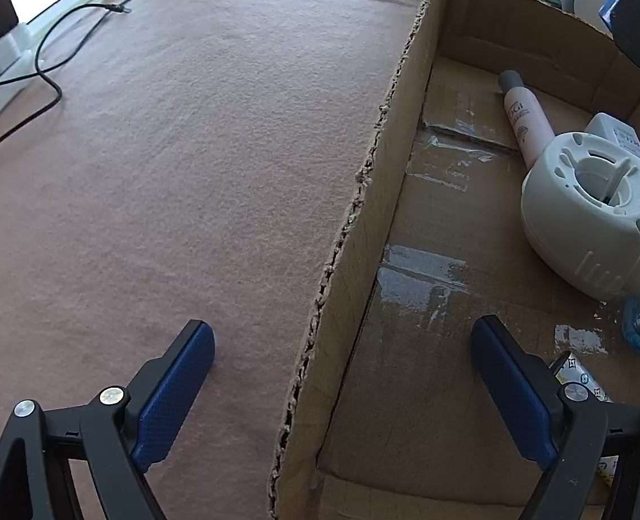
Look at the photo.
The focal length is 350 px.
For the log: distance between pixel (x=347, y=130) and pixel (x=135, y=147) in inches? Round it. Answer: 5 inches.
Which is the closer of the two, pixel (x=514, y=479) or pixel (x=510, y=250)? Answer: Pixel (x=514, y=479).
how far apart pixel (x=510, y=250) and pixel (x=462, y=104)
Measure in inches. Round it. Answer: 4 inches.
What's the as-the-crow-flies distance from pixel (x=514, y=479) to pixel (x=541, y=412) in inches? Round it. Answer: 2 inches.
I'd like the distance from the camera to pixel (x=347, y=130). Measure in inches. Round it. Answer: 7 inches.
Who is nearer to the camera, pixel (x=541, y=412) or pixel (x=539, y=54)? Answer: Pixel (x=541, y=412).
what is distance of pixel (x=462, y=104) to the camera
Measure in inches. Round it. Answer: 7 inches.
